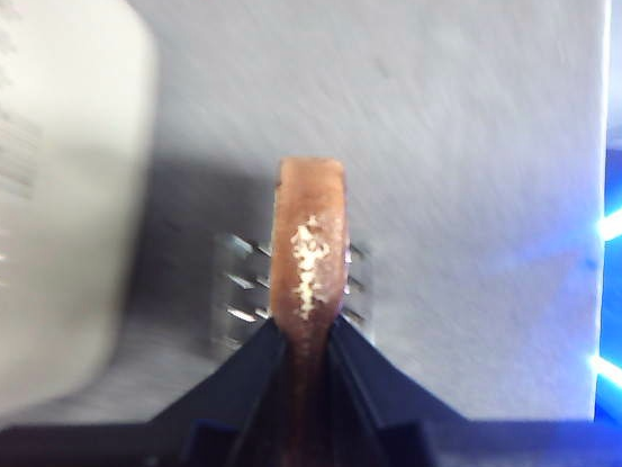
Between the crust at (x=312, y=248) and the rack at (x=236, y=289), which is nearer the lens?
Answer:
The crust, I think.
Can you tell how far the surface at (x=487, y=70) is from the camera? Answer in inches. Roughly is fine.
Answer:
Roughly 12 inches.
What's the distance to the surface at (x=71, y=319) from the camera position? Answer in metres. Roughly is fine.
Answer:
Looks like 0.27 metres.
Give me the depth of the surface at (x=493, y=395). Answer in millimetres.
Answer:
I'd estimate 292 millimetres.
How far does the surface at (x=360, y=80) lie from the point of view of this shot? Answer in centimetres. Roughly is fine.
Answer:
It's roughly 32 centimetres from the lens.
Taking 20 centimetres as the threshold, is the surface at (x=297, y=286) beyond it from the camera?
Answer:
No.
